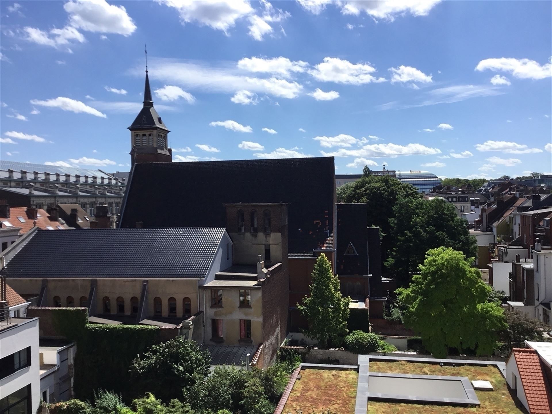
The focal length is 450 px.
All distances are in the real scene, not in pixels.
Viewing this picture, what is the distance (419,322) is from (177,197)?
24959mm

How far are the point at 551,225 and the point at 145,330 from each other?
42.5m

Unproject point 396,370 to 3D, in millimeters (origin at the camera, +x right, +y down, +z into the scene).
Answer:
(6188, 8391, 23156)

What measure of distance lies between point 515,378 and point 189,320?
17.1 meters

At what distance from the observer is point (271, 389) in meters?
23.5

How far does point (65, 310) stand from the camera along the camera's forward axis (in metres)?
26.9

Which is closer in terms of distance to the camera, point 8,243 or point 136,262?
point 136,262

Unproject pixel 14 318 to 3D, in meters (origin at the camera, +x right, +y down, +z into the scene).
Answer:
(-13.04, 5.53, 22.42)

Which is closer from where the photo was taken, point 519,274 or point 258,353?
point 258,353

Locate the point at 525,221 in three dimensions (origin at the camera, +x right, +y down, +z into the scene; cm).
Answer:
(3127, 178, 5631)

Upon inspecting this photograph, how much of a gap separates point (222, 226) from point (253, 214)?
411 centimetres

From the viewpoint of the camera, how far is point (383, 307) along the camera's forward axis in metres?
39.2

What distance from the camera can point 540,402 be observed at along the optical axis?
1802 cm

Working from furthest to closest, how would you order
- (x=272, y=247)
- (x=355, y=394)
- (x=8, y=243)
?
(x=8, y=243), (x=272, y=247), (x=355, y=394)

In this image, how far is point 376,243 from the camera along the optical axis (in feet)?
140

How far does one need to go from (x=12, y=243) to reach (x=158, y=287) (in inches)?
913

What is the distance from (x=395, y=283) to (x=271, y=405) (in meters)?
27.4

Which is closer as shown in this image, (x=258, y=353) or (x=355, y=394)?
(x=355, y=394)

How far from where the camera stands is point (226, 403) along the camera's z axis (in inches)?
867

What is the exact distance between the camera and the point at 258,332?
94.4 ft

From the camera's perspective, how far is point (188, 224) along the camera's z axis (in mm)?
41938

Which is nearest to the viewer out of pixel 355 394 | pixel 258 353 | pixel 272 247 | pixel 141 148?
pixel 355 394

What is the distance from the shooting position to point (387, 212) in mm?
56938
